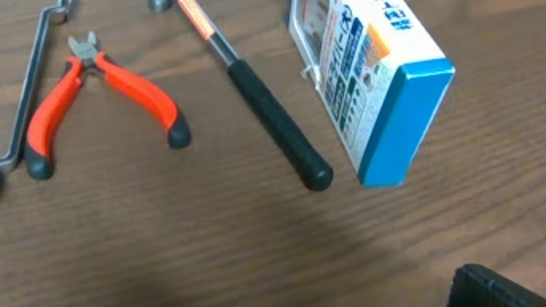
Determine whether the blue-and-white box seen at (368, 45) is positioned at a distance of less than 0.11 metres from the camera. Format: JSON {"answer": false}
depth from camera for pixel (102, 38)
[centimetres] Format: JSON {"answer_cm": 31.1}
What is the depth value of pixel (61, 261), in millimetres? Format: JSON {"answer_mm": 219}
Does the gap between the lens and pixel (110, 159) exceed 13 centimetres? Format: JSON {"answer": true}
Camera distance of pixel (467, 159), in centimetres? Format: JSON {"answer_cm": 28.1}
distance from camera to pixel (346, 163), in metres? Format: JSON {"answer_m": 0.271}
